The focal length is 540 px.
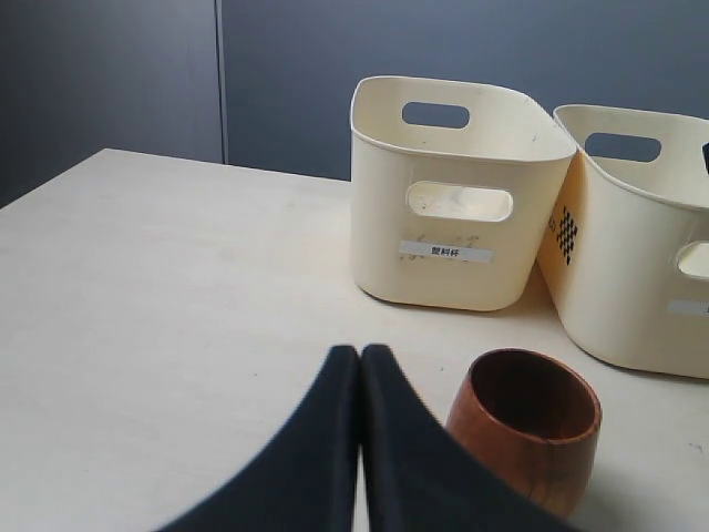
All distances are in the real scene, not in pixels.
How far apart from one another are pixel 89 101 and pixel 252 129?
0.323 metres

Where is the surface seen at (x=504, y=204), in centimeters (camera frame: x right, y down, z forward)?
(14.1, -3.4, 50.7)

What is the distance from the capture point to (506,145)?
24.18 inches

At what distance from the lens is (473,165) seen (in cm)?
41.4

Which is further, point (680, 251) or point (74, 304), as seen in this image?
point (74, 304)

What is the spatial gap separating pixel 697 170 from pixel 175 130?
89.5 cm

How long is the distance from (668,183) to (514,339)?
0.282 m

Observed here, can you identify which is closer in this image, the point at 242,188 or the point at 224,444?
the point at 224,444

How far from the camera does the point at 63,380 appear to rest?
1.254 feet

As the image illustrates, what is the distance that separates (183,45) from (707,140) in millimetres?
870

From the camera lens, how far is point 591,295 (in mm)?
443

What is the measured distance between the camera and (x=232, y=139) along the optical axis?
110.3cm

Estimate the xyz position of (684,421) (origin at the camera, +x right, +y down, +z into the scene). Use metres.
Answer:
(0.243, 0.132, 0.403)

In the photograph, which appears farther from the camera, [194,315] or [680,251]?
[194,315]

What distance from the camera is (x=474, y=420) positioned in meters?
0.280

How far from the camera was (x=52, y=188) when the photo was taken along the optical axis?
64.2 centimetres

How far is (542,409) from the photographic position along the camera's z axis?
1.076 feet
